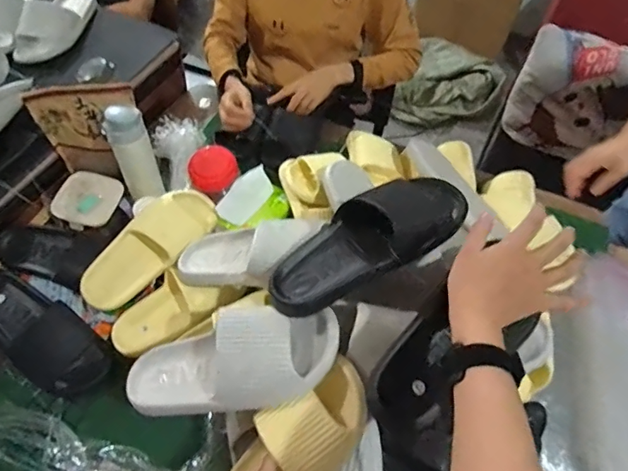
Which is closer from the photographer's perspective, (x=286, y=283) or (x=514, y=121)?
(x=286, y=283)

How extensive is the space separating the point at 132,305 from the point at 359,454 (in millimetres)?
429

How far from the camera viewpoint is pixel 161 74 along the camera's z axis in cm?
102.8

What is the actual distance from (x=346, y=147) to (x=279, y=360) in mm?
489

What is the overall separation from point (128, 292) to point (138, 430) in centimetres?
21.1

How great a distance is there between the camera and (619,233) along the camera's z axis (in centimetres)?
97.6

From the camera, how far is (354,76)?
3.443 ft

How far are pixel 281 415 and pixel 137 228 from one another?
38.7cm

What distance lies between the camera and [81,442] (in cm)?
65.6

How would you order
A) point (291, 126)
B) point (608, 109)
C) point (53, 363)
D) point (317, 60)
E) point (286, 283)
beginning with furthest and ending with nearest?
1. point (608, 109)
2. point (317, 60)
3. point (291, 126)
4. point (53, 363)
5. point (286, 283)

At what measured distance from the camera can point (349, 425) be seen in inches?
21.21

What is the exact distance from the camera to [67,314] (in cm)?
71.2

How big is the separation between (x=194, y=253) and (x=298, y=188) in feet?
0.692

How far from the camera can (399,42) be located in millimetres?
1080

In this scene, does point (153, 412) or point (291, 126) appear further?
point (291, 126)

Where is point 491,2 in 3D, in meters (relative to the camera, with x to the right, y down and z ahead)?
(0.686, -0.901, 1.886)

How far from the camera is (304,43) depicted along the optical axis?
107.6 centimetres

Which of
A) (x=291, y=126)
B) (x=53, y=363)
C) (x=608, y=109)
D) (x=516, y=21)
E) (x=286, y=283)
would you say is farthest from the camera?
(x=516, y=21)

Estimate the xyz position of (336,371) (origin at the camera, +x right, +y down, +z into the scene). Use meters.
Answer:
(0.025, 0.160, 0.561)

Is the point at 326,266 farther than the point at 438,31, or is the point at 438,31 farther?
the point at 438,31

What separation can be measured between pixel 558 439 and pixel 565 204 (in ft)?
1.454

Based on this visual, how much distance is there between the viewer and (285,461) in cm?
53.4

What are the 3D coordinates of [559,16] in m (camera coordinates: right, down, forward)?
(0.882, -0.791, 1.767)
